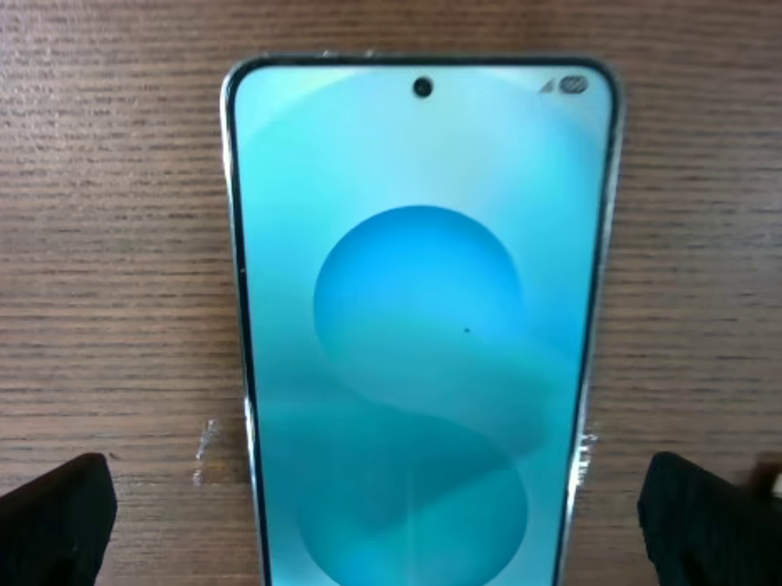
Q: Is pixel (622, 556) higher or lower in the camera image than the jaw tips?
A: lower
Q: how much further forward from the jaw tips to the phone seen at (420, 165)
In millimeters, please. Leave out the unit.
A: 27
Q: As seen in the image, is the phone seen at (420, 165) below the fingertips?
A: no
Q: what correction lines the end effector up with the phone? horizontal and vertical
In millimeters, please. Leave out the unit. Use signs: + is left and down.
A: -8, -49
